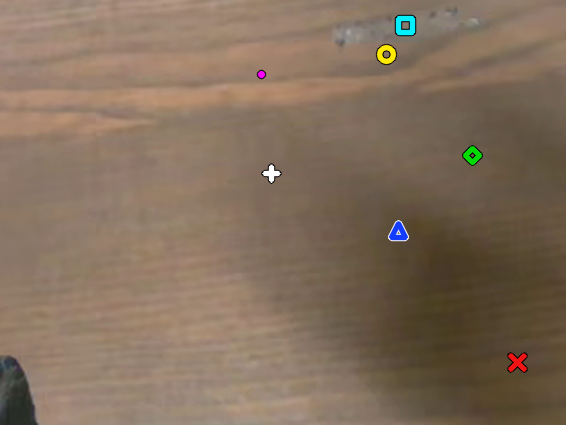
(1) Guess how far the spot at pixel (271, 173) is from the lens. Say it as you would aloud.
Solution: thirteen inches
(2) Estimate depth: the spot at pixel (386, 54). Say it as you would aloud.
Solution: fourteen inches
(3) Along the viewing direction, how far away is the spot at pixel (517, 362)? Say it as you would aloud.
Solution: eleven inches
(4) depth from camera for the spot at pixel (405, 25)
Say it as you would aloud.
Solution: fourteen inches
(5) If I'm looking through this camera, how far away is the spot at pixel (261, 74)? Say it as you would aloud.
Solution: fourteen inches
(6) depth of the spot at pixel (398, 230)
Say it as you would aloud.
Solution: twelve inches
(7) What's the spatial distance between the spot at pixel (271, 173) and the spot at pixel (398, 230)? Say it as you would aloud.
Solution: three inches
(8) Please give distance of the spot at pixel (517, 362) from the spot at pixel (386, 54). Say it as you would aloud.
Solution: seven inches
